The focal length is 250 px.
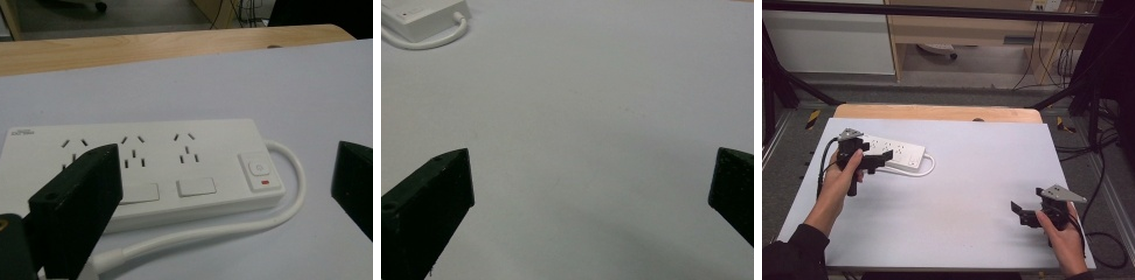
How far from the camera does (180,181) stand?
19.3cm

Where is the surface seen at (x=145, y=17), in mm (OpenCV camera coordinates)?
(-269, -798, 1669)

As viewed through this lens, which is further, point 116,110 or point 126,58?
point 126,58

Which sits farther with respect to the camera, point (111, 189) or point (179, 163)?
point (179, 163)

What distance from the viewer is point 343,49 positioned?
1.476ft

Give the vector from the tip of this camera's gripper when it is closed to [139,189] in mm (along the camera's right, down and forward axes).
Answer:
(-50, 28, 72)

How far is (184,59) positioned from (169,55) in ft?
0.153

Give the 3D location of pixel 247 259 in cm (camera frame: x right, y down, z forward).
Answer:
(4.7, 9.2, 19.1)

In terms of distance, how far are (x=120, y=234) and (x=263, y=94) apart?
0.238 metres

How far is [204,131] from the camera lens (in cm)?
23.3

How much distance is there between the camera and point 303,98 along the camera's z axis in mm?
334

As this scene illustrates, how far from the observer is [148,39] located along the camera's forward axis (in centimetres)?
39.4

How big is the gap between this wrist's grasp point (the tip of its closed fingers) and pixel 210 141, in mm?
113

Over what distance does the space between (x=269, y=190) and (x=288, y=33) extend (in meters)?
0.409

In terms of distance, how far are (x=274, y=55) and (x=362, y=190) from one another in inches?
13.96

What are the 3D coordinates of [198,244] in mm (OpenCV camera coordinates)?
(10, 80, 193)

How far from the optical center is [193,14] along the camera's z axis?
1.823 m

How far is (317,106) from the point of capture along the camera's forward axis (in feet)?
1.073

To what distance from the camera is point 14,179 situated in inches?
6.96

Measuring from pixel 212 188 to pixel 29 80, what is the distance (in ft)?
0.727

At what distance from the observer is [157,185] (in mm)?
189

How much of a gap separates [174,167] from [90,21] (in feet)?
5.308

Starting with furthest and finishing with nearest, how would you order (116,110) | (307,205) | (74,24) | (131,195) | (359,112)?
(74,24)
(359,112)
(116,110)
(307,205)
(131,195)

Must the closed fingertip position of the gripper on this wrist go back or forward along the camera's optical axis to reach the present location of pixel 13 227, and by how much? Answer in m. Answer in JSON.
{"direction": "back", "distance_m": 0.052}

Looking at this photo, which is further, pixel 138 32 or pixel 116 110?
pixel 138 32

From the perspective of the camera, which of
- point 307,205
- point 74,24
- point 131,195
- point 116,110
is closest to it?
point 131,195

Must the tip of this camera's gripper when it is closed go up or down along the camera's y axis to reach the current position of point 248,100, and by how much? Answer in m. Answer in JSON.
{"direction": "up", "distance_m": 0.056}
